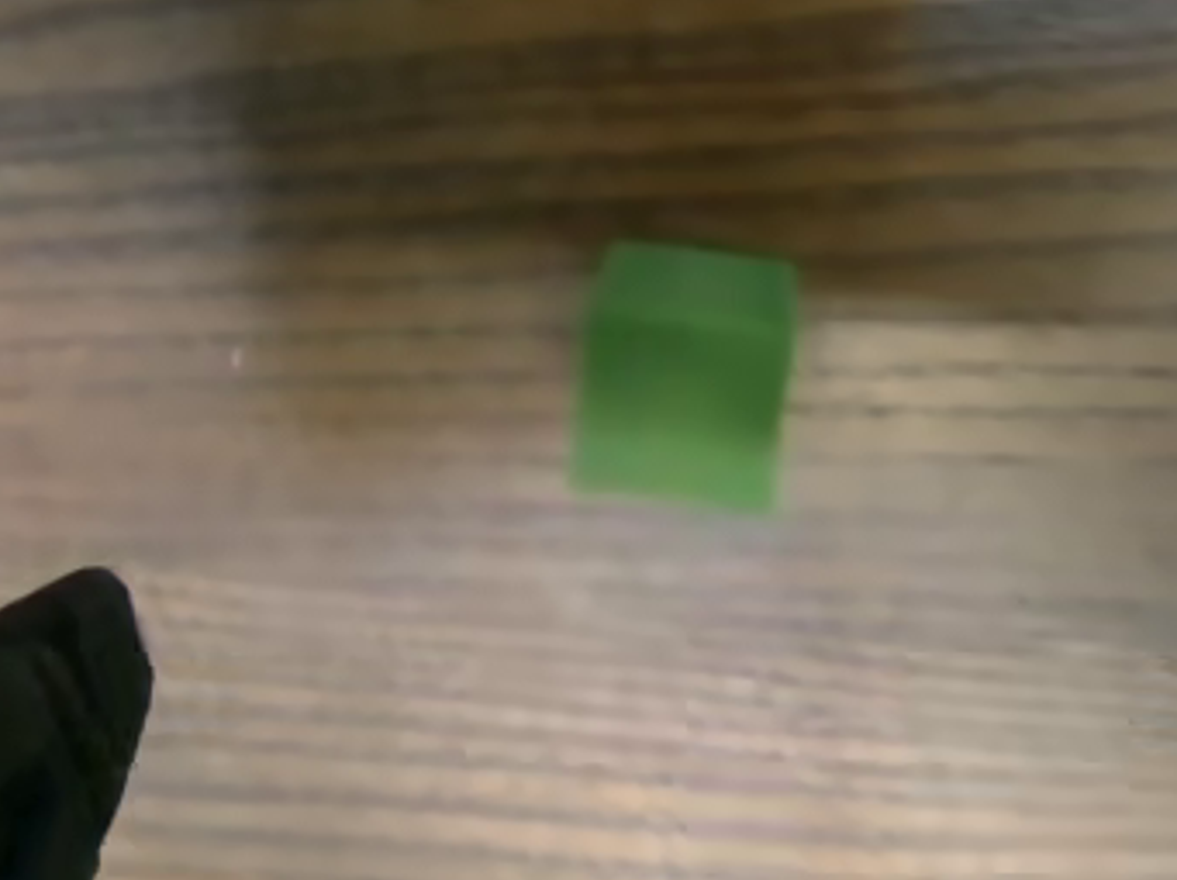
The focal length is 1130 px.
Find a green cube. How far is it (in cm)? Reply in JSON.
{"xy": [688, 377], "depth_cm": 13.9}
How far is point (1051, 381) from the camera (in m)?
0.159
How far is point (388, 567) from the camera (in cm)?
17.7
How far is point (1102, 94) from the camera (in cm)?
14.6
